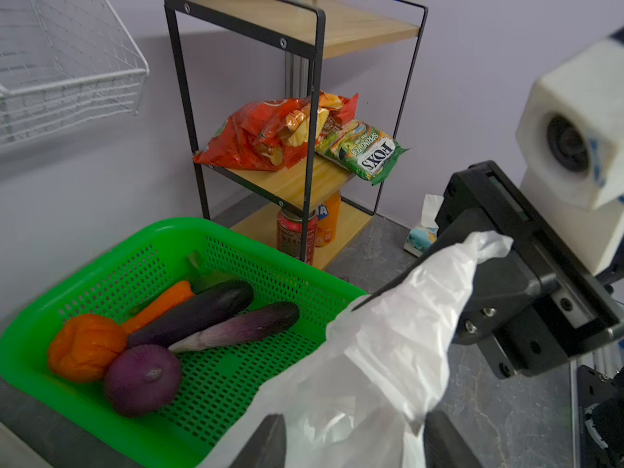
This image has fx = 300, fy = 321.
If the carrot were pushed a little toward the left edge of the frame, would it get farther from the centre? Yes.
Measuring x from the photo's centre, increasing to the right, is the purple onion's horizontal error positive or negative? Negative.
